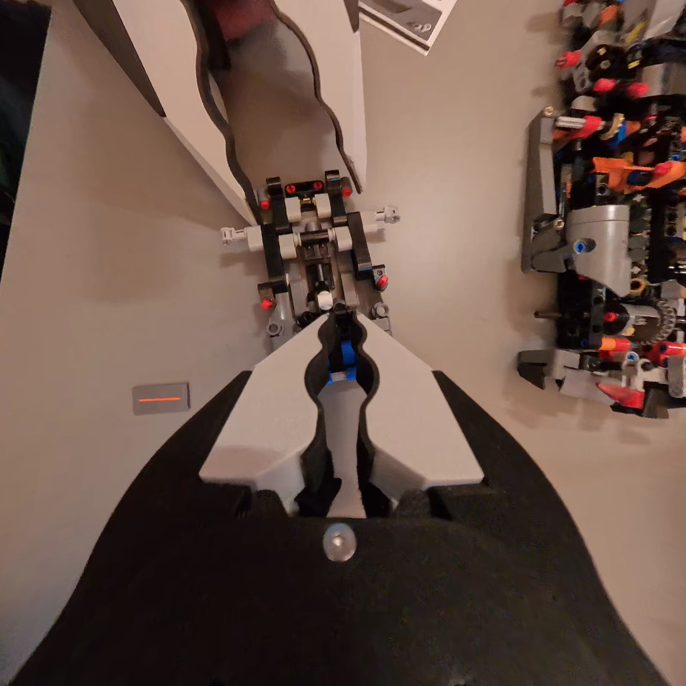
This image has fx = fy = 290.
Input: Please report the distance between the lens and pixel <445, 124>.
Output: Approx. 19.0 centimetres.
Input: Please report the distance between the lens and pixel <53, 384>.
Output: Approx. 17.3 centimetres.
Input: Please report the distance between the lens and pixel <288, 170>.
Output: Approx. 18.4 centimetres.
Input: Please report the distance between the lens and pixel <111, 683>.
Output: Approx. 3.6 centimetres.
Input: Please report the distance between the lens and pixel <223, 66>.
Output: Approx. 17.9 centimetres.
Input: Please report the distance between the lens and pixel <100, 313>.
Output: Approx. 17.6 centimetres.
